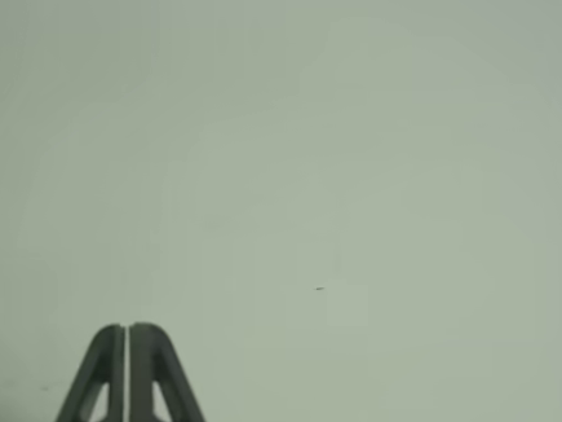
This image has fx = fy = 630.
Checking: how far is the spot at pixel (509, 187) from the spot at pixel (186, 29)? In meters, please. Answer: 0.352
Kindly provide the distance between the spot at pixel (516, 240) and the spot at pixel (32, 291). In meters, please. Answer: 0.506
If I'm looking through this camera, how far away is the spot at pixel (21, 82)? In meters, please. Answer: 0.574
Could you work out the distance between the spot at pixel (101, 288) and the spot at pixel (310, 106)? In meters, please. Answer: 0.282
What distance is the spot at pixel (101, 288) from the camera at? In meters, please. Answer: 0.671
